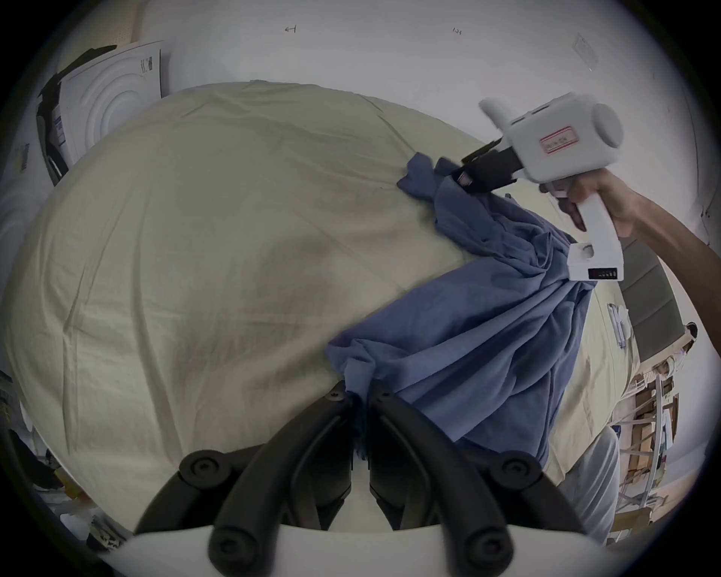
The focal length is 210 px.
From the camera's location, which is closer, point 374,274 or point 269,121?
point 374,274

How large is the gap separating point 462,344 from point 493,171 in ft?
0.667

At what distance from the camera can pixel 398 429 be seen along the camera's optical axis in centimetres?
6.4

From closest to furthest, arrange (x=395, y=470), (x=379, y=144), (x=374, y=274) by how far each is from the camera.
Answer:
(x=395, y=470)
(x=374, y=274)
(x=379, y=144)

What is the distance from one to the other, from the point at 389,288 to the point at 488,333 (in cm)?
8.6

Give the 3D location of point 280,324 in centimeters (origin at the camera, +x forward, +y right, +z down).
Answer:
(11.5, -4.6, 2.0)

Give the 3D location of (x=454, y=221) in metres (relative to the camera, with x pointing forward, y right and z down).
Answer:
(0.210, 0.102, -0.073)

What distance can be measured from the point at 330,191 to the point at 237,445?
0.202 m

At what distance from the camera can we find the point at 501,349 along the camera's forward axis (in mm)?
139

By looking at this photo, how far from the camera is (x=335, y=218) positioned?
167 millimetres

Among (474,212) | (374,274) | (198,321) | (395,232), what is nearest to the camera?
(198,321)

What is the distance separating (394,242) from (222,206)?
0.483 feet

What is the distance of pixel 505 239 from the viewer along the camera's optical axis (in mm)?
215

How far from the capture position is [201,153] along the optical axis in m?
0.172

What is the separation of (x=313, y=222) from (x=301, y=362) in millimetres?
105

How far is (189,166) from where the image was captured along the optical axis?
15.8 centimetres

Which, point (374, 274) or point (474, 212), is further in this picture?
point (474, 212)

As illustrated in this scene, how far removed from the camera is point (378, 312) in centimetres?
13.6

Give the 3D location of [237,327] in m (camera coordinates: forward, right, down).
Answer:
(0.107, -0.069, 0.021)

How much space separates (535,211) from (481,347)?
1.622 feet

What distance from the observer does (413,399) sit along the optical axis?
0.375 ft

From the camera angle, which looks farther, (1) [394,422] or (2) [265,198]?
(2) [265,198]

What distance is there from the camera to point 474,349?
0.138m
